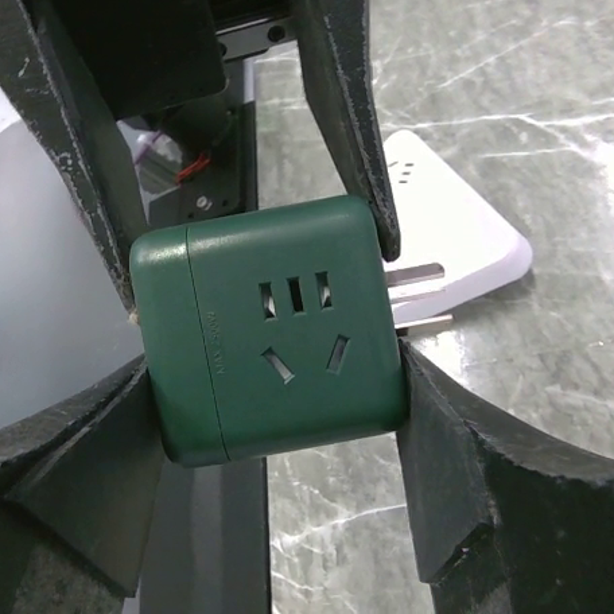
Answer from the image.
**Question:** Dragging both straight at the camera, does the dark green cube adapter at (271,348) reach it after the white power strip? Format: JSON
**Answer:** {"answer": "no"}

**Question:** Moving straight from the camera at a steady speed, which of the white power strip or the dark green cube adapter would be reached later? Format: JSON
**Answer:** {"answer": "the white power strip"}

**Question:** If the image were displayed upside down on a monitor, which of the dark green cube adapter or the white power strip would a viewer see further up the screen? Format: JSON
**Answer:** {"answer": "the dark green cube adapter"}

**Question:** To stop the white power strip from being pushed sideways into the dark green cube adapter, which side of the white power strip should a stopper go on, left or right, as the camera sees it? Format: JSON
**Answer:** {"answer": "left"}

**Question:** To drag the white power strip away from the centre of the photo, which way should it be pulled, left or right? Format: JSON
**Answer:** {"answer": "right"}

